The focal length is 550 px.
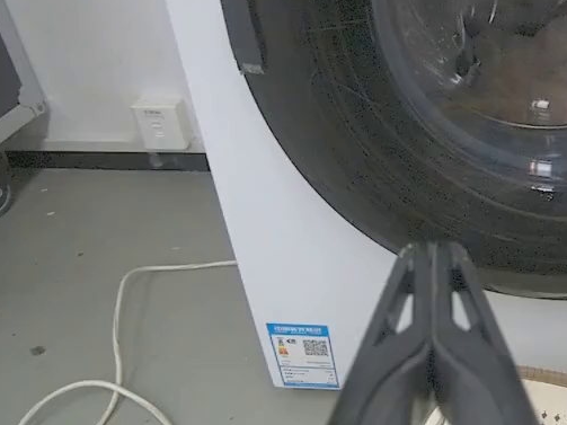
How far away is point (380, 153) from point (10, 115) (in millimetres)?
964

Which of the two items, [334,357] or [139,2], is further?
[139,2]

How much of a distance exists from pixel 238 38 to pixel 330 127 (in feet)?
0.30

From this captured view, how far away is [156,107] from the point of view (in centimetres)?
118.2

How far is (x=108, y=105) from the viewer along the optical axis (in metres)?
1.25

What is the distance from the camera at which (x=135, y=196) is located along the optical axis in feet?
4.01

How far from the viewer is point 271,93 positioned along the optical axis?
0.43 m

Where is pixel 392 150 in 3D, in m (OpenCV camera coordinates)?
(0.086, -0.049, 0.439)

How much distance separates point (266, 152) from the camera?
1.636ft

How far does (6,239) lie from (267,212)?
0.81 metres

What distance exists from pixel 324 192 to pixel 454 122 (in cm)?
12.6

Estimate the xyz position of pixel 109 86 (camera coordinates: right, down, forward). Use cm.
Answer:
(-32.9, -24.7, 121.9)

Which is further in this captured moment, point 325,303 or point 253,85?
point 325,303

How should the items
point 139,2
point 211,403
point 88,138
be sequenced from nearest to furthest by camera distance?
point 211,403 < point 139,2 < point 88,138

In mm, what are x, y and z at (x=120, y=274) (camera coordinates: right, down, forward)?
(-260, 105, 1017)

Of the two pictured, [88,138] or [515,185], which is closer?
[515,185]

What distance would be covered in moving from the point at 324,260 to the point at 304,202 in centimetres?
7.0

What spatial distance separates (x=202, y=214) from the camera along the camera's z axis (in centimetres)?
111.6

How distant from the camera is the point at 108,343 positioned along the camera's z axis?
88.1 cm

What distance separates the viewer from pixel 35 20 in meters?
1.18

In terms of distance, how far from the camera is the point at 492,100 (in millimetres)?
449

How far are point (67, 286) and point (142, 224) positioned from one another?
175 mm

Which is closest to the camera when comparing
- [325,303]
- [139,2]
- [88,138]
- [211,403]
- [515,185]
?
[515,185]
